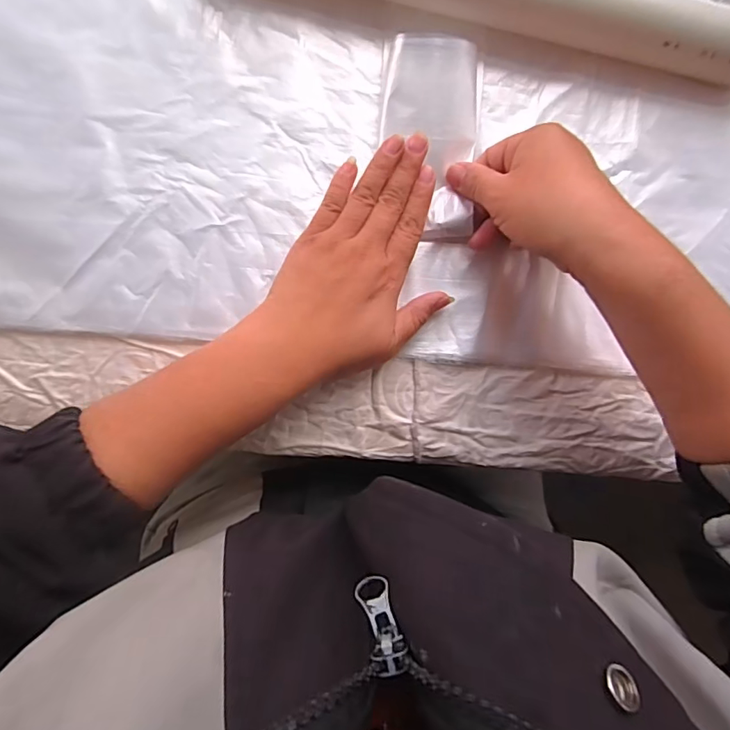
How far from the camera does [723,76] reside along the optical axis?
29.7 centimetres

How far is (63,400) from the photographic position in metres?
0.309

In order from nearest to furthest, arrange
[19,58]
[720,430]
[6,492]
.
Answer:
[6,492] → [720,430] → [19,58]

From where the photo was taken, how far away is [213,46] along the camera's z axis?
0.292 metres

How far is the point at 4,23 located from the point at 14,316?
17.6 cm

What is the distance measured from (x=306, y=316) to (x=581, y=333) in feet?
0.597

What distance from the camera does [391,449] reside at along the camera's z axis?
330 millimetres

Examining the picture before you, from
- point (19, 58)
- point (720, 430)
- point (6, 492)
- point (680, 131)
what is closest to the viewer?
point (6, 492)

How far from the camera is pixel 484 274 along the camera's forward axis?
31.8 cm

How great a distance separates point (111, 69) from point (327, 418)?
25.3cm

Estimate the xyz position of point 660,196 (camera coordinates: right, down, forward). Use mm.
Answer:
(196, -114, 323)

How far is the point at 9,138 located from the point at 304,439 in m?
0.257

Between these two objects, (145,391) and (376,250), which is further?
(376,250)

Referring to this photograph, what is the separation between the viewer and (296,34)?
29.6 cm

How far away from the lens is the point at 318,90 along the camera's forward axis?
300 millimetres

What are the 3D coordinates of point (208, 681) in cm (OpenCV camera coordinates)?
(-5.4, 10.8, 17.8)

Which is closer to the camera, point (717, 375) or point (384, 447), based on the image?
point (717, 375)

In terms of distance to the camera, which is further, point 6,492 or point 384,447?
point 384,447

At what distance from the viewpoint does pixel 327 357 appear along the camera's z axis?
27.6 cm

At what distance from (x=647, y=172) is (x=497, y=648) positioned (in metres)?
0.311

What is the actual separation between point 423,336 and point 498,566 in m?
0.183

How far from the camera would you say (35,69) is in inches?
11.21

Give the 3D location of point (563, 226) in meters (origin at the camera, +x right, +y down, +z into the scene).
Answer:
(0.099, -0.070, 0.242)
